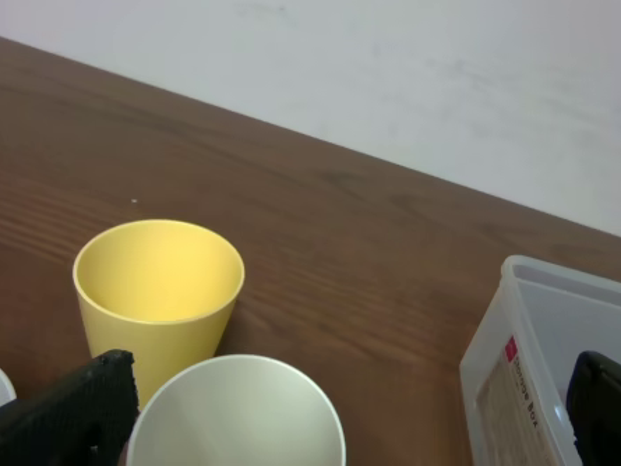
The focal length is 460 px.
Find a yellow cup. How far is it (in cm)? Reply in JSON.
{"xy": [158, 268], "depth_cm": 26.2}
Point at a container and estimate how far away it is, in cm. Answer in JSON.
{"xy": [561, 313], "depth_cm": 31.8}
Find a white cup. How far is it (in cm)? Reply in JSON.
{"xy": [239, 412], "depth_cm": 20.6}
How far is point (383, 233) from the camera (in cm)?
47.0
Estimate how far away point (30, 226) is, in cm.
33.5
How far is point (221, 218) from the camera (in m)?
0.411
